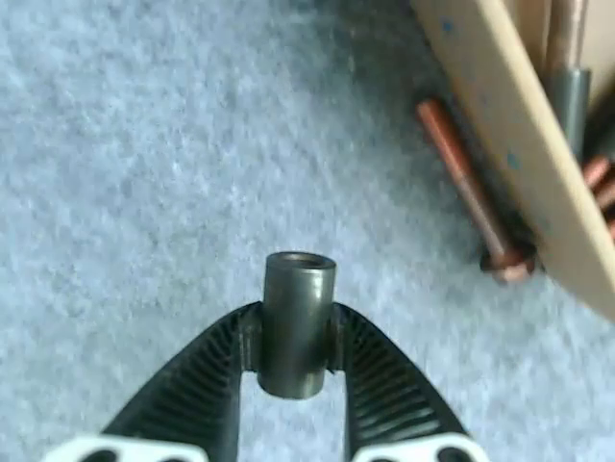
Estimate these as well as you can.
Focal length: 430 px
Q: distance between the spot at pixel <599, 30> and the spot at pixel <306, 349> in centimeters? 13.8 centimeters
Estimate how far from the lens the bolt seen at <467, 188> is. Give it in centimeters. 15.3 centimeters
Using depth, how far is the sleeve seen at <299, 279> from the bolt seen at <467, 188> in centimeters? 8.1 centimeters
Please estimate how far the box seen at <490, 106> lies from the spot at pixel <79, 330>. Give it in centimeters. 17.1 centimeters
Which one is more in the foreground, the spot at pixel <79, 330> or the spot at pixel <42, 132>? the spot at pixel <42, 132>
